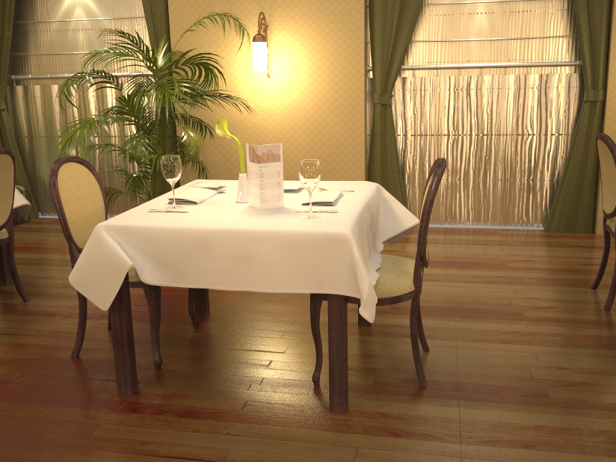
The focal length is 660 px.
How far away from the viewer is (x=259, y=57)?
516cm

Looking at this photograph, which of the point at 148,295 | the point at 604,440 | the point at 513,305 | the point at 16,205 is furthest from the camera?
the point at 16,205

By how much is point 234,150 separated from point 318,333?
3.18 metres

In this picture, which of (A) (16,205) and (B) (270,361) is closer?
(B) (270,361)

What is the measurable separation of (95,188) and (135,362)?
0.97 metres

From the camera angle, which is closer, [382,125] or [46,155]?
[382,125]

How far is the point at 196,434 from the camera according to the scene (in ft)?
8.23

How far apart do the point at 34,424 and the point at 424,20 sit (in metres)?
4.24

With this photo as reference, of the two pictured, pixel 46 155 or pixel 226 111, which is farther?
pixel 46 155

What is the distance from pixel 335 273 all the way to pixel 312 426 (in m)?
0.60

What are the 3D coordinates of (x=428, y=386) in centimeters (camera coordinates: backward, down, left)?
(-285, 66, -52)

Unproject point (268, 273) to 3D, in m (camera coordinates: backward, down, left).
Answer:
(-2.50, 0.16, 0.15)

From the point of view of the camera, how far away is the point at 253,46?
5171 mm

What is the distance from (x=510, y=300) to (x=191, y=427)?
6.90 feet

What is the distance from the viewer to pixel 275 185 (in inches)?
111

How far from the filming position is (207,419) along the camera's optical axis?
2.61 meters

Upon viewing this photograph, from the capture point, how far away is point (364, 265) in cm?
242

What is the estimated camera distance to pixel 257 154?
2766mm

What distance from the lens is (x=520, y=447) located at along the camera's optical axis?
2.39 meters

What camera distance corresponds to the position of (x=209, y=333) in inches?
136

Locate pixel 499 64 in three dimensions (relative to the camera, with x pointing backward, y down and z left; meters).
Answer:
(-5.29, -1.33, -1.53)

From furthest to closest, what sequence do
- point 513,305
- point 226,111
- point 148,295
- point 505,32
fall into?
1. point 226,111
2. point 505,32
3. point 513,305
4. point 148,295

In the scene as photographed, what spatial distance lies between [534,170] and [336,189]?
280cm
